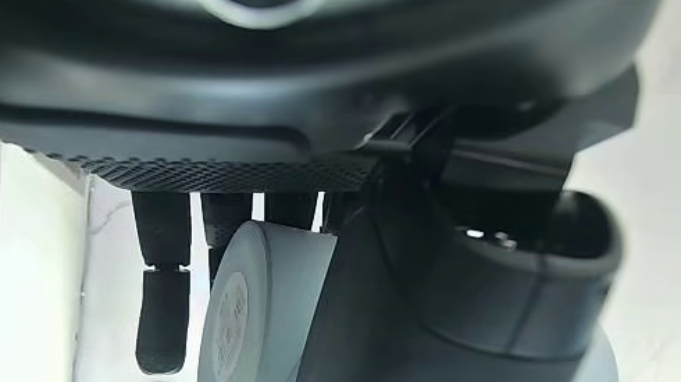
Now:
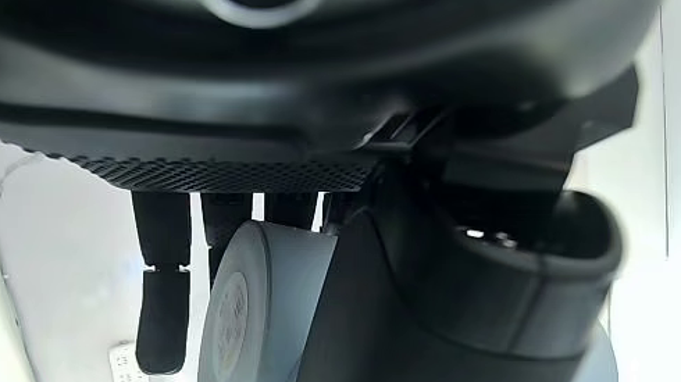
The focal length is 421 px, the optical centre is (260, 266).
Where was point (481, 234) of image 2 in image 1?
on the gripper
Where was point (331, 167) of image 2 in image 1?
on the gripper
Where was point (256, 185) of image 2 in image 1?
on the gripper
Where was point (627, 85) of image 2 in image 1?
on the gripper
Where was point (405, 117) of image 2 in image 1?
on the gripper
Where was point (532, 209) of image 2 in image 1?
on the gripper
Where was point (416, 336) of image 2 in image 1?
on the gripper
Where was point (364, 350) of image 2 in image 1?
on the gripper
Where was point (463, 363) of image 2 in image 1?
on the gripper
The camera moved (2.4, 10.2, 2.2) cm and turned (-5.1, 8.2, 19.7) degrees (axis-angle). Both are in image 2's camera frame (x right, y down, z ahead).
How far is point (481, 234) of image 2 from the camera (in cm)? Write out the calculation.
In image 1: it moves with the camera, so can't triangulate
Depth ≈ 6.2 cm
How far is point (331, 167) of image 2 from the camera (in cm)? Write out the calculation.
In image 1: it moves with the camera, so can't triangulate
Depth ≈ 8.1 cm
